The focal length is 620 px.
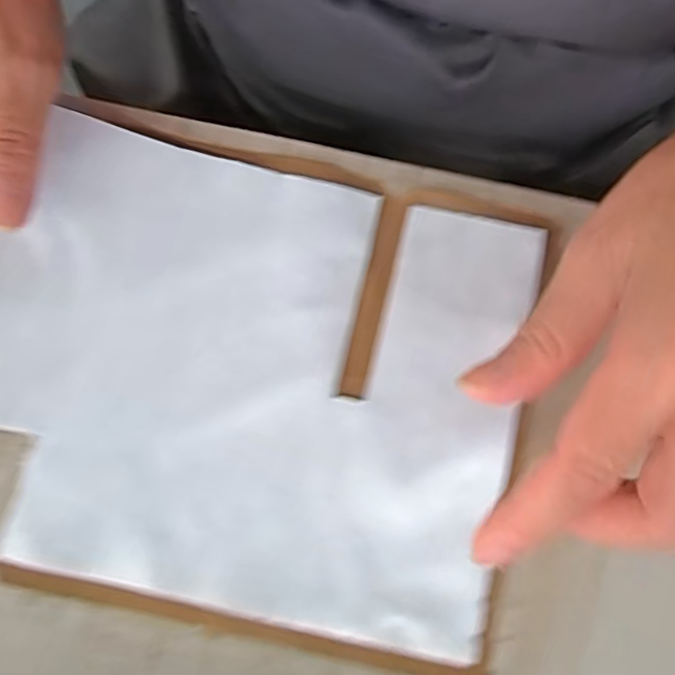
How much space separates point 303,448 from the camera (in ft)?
0.834

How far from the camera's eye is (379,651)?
0.238 metres

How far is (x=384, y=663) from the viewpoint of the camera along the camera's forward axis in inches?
9.35

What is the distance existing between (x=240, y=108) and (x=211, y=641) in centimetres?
27.4

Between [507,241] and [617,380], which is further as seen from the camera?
[507,241]

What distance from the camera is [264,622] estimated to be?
24.0 cm

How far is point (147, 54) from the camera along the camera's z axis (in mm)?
389

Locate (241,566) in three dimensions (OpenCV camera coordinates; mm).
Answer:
(-36, 86, 243)

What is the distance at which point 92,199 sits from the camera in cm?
26.2

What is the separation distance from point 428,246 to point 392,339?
4.5 cm

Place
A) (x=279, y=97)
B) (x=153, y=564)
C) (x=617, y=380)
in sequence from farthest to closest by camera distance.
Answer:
(x=279, y=97)
(x=153, y=564)
(x=617, y=380)

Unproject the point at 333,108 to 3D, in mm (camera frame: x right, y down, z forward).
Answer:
(-1, -130, 340)

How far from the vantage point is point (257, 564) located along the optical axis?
0.243 m

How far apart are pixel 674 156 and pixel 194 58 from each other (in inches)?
11.81

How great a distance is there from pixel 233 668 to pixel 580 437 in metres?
0.158

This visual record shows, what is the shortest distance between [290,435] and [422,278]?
0.287 ft

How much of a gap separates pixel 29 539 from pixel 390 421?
14.5 centimetres

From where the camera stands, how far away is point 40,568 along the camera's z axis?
245 millimetres

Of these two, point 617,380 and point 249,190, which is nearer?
point 617,380

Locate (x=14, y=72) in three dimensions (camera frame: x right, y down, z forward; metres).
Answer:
(-0.115, -0.096, 0.220)

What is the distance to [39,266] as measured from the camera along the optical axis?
0.833ft

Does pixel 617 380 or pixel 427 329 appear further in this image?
pixel 427 329

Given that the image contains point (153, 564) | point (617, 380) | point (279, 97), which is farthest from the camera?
point (279, 97)
